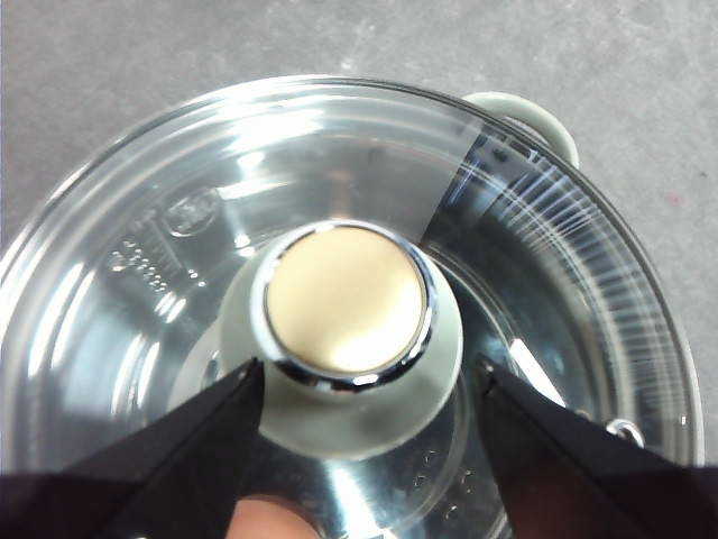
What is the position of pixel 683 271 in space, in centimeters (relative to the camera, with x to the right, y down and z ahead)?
(22.1, 0.1, 35.8)

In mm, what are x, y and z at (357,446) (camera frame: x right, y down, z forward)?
(-3, 44, 129)

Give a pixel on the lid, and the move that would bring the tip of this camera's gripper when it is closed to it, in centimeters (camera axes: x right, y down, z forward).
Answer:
(539,258), offset (7.4, -3.2, 8.7)

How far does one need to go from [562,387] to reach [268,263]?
143 millimetres

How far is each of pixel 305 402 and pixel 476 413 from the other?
4.2 centimetres

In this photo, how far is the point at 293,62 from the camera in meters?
0.400

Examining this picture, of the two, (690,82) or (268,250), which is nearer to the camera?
(268,250)

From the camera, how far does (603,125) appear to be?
401 mm

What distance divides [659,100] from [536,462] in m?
0.428

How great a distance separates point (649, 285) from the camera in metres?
0.192

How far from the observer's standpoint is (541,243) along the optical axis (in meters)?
0.218

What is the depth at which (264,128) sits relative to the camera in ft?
0.714

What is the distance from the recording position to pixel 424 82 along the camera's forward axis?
40.3cm

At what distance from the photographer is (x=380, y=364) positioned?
12.2 cm

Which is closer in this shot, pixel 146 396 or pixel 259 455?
pixel 259 455

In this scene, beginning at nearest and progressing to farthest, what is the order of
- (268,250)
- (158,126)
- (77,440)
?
1. (268,250)
2. (77,440)
3. (158,126)

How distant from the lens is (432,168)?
0.748 feet

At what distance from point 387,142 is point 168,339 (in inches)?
5.18
